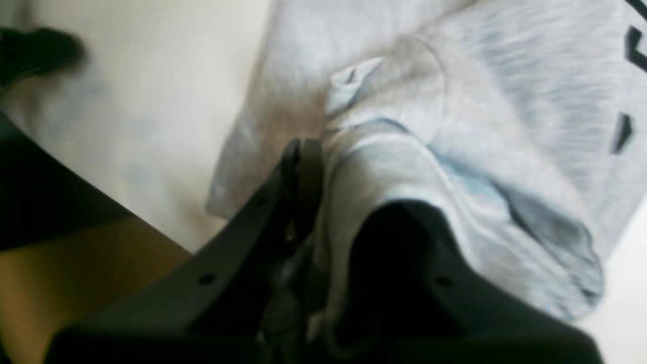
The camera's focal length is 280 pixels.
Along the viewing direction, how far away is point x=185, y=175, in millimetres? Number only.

243

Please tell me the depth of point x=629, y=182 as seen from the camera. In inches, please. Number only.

5.1

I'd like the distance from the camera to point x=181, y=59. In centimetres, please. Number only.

23.1

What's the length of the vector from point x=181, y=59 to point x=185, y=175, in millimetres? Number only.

98

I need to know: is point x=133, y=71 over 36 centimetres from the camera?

nope

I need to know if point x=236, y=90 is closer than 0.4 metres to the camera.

yep

